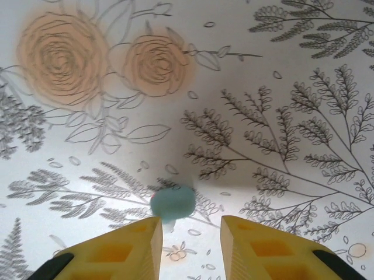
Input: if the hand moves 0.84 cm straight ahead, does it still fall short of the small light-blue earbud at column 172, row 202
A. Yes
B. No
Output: A
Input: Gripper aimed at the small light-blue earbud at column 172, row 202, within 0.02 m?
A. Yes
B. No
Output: A
